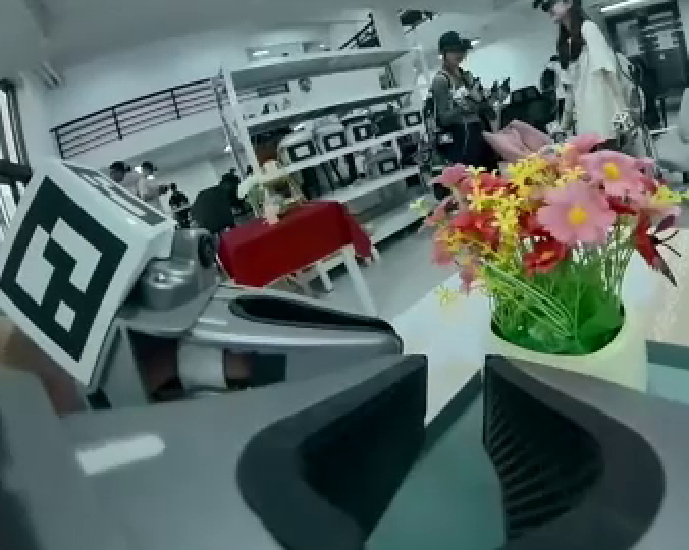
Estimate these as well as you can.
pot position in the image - 594,363
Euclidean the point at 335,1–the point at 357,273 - 312 cm
